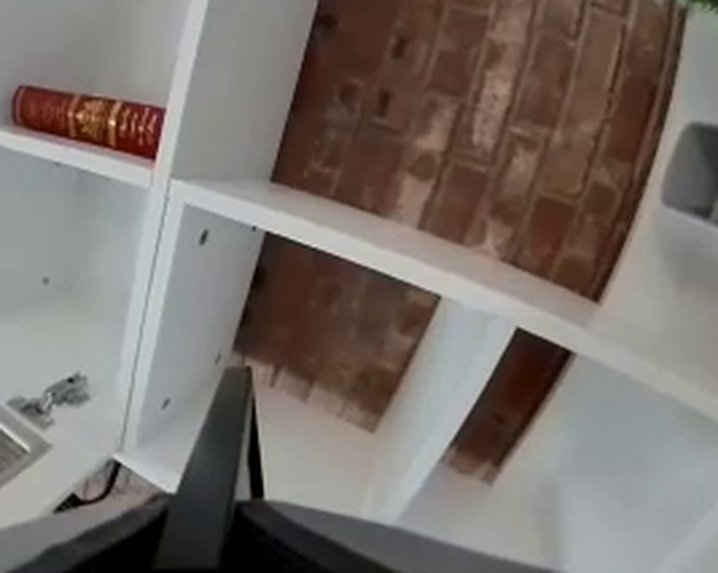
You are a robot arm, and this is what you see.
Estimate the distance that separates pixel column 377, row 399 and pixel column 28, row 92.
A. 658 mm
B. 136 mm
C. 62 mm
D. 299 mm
A
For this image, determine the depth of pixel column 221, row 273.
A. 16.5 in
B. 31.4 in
A
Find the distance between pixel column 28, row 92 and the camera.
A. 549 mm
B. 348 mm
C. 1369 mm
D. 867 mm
B
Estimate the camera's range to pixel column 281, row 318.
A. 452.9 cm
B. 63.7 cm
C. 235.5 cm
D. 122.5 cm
B
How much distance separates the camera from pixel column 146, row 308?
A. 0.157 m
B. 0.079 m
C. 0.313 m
C
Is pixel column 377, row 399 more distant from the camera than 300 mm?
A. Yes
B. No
A
